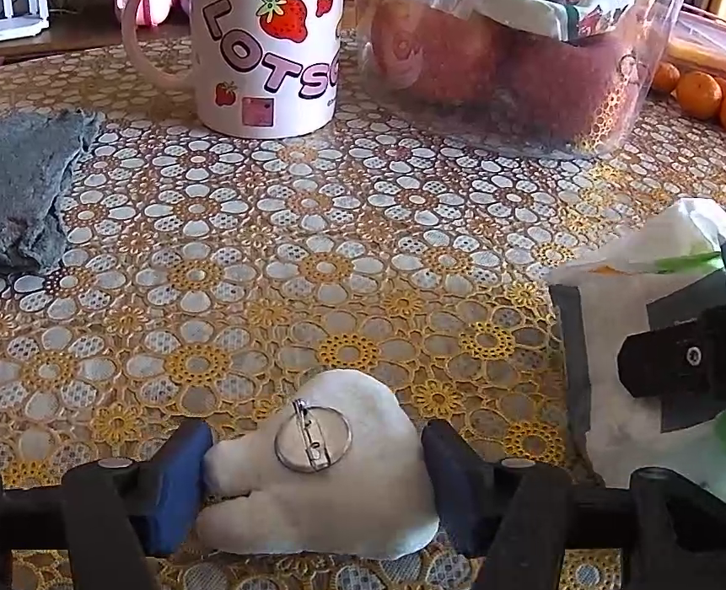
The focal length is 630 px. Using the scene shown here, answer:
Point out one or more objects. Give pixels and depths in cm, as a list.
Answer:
- mug [267,34]: 28.3 cm
- bench [239,258]: 24.2 cm
- white soft toy [324,490]: 12.9 cm

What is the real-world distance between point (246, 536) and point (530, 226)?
20.2 centimetres

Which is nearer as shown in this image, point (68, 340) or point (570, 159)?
point (68, 340)

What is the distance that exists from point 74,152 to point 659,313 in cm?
26.4

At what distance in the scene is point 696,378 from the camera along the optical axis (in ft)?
0.38

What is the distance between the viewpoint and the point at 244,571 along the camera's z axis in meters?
0.14

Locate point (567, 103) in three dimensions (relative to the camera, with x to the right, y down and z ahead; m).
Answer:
(0.115, -0.105, 0.327)

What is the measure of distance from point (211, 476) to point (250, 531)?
0.01m

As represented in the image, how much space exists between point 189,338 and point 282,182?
108 mm

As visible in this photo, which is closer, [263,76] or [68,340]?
[68,340]

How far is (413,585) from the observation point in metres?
0.15

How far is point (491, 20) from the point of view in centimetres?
30.6

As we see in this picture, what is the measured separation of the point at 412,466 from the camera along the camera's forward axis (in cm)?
13.1

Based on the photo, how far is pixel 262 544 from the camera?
0.13m

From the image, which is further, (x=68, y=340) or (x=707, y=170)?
(x=707, y=170)

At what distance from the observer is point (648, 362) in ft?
0.43

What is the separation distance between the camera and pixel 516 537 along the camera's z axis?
0.08 meters

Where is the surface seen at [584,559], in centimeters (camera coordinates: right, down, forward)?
(6.0, 7.1, 15.2)
